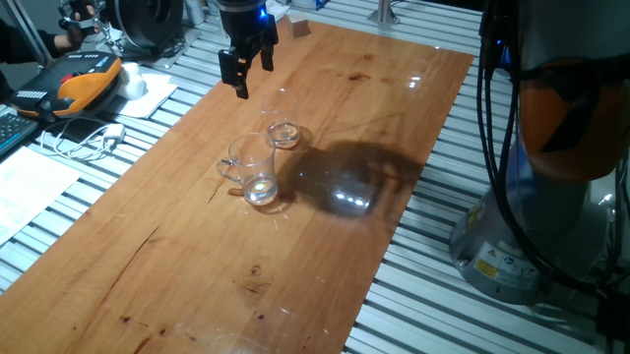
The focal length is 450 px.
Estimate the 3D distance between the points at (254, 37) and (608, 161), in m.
0.546
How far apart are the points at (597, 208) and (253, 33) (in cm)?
58.0
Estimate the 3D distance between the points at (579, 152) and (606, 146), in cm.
2.6
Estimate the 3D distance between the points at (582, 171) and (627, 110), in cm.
7.4
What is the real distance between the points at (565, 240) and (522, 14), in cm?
34.4
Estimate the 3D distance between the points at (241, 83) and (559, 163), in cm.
50.0
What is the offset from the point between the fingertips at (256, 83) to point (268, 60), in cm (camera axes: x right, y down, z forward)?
2.1, -4.4, 0.7
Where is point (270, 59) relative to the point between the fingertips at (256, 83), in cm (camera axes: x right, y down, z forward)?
2.5, -4.4, 0.3
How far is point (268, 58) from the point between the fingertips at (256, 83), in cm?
5.1
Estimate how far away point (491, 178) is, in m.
0.709
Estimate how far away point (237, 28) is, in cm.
71.2
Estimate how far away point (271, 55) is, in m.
0.831
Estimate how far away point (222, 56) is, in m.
0.726
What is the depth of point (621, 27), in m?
0.434
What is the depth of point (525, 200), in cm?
65.8
